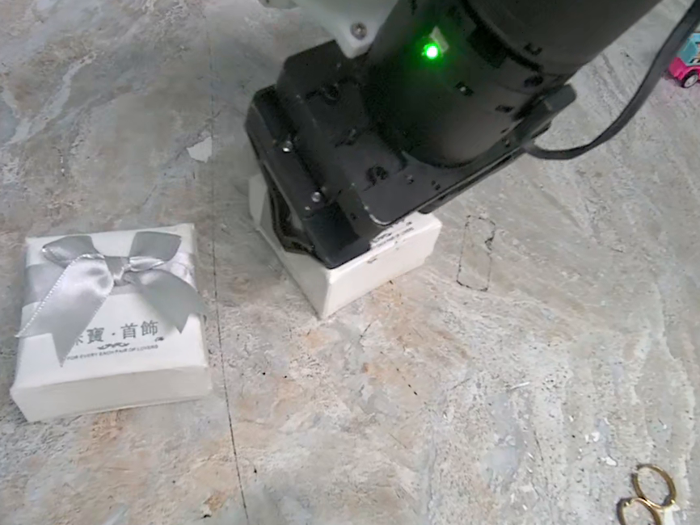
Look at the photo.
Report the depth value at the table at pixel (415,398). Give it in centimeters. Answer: The depth is 27.2 centimeters.
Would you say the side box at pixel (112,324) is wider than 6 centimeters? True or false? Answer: true
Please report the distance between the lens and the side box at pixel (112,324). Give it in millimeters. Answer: The camera is 224 millimeters from the side box at pixel (112,324).
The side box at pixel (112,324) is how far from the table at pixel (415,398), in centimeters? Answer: Roughly 14.4 centimeters.
